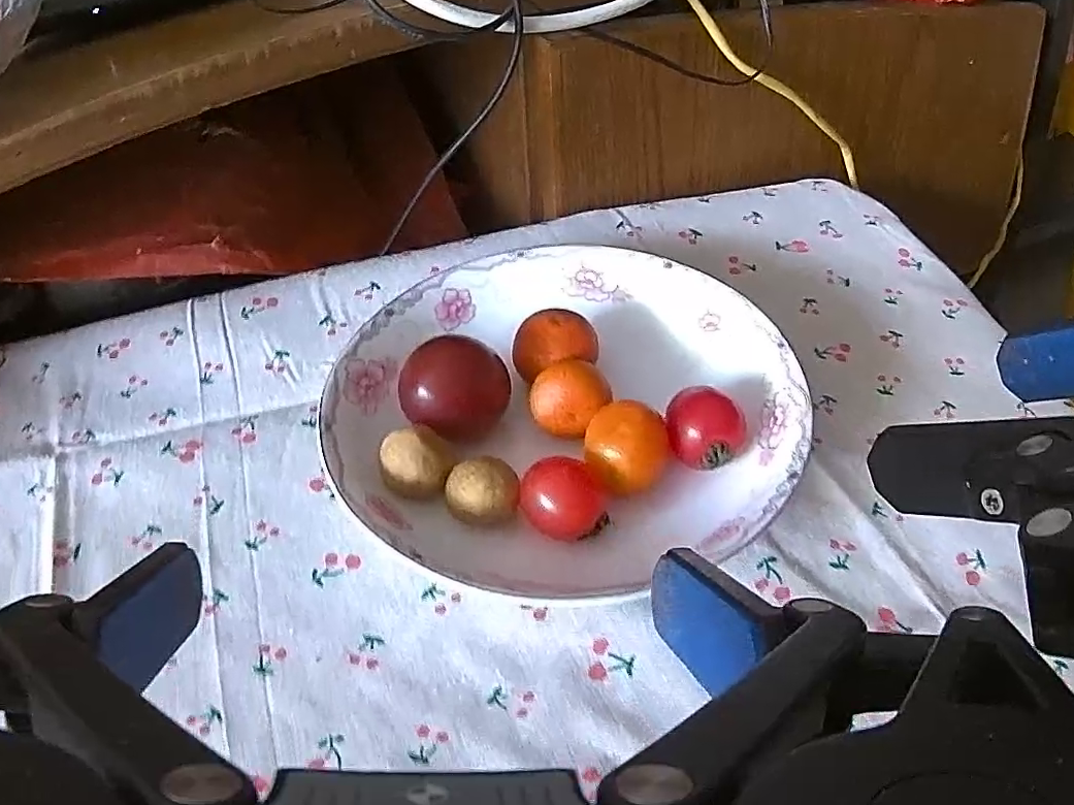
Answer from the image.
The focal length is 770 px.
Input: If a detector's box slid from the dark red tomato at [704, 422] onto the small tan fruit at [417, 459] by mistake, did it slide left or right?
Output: left
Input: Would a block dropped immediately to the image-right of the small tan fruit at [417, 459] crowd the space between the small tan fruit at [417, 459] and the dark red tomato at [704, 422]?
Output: yes
